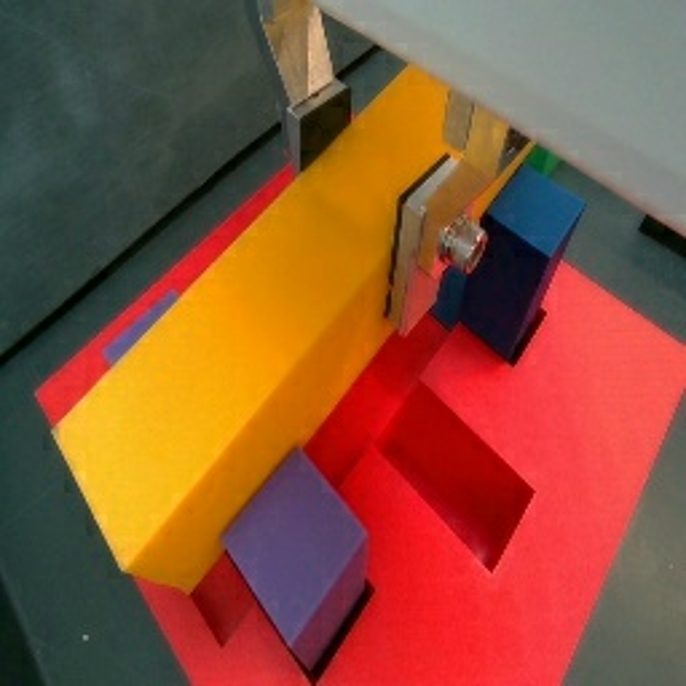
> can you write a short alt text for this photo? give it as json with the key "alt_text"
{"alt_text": "a robot gripper around a long yellow block above a red board with slots and other coloured blocks"}
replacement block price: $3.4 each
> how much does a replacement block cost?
$3.4 each
> If I'm looking through this camera, how far away is the red board located at [604, 456], in centimeters? A rough figure will do. Reply in plain English.
I'd say 18 centimeters.
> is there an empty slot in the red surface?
yes, there's an empty slot in it.
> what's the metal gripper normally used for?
it's normally used for grabbing and moving objects.
